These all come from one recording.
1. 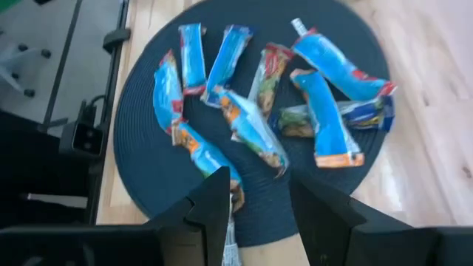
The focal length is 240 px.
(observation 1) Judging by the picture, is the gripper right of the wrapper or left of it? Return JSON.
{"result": "left"}
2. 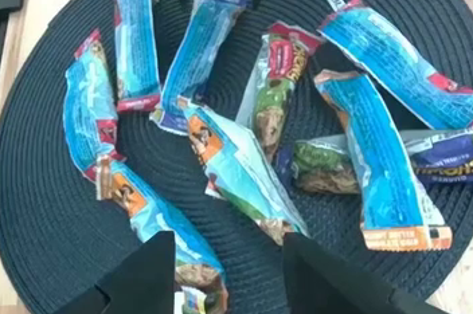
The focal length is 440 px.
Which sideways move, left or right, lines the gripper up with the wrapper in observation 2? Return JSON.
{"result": "right"}
